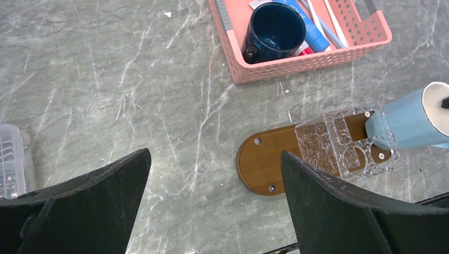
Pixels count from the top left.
> If I wanted my jaws lined up with the dark-blue mug at pixel (275, 26), how far would I slide sideways, in mm? Leave out the unit. Positive means right.
+93
